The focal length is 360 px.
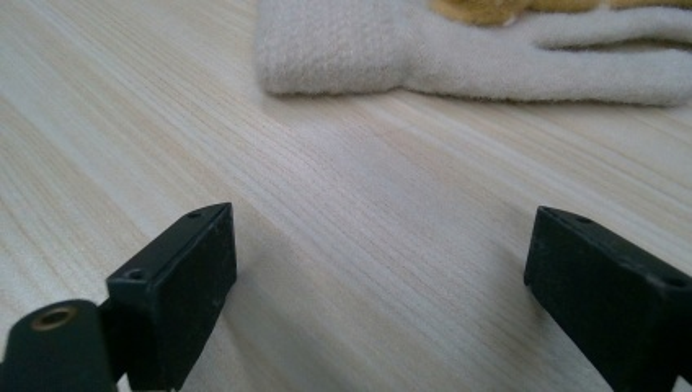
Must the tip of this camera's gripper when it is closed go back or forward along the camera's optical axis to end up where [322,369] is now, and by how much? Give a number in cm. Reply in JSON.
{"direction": "back", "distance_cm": 2.1}

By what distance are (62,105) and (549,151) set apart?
0.180m

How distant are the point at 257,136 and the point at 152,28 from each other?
0.261 ft

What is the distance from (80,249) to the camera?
10.7 centimetres

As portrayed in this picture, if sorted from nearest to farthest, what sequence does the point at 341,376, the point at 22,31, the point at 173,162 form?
the point at 341,376
the point at 173,162
the point at 22,31

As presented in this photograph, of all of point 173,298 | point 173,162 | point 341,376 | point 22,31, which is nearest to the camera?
point 173,298

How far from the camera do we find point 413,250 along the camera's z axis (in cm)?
10.6

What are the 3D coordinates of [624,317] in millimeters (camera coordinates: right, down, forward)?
(48, 21, 61)

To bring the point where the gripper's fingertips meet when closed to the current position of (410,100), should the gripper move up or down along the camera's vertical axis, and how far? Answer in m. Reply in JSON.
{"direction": "up", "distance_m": 0.043}

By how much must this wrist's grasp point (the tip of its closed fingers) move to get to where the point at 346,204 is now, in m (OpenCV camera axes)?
(-0.008, -0.004, 0.001)

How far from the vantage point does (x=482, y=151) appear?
0.123 metres

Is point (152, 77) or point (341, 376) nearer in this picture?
point (341, 376)

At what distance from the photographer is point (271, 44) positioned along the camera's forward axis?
0.414 feet

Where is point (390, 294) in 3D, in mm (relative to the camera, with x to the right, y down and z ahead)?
(13, 28, 100)

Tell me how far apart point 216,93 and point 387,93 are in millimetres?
66

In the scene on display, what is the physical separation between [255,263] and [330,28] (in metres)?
0.087

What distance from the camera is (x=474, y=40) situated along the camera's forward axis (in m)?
0.138

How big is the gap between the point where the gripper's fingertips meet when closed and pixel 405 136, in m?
0.033

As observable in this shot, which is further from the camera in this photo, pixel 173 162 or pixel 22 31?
pixel 22 31

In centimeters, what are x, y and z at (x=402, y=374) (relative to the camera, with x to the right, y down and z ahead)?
(1.5, 4.6, 9.0)

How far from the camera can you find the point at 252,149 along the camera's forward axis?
0.406 ft

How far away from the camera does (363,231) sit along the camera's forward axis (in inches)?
4.30

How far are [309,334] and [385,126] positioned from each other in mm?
75

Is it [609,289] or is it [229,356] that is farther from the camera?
[229,356]

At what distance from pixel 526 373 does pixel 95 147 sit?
0.152 metres

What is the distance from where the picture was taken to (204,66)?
14.3cm

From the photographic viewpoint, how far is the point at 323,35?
0.128 m
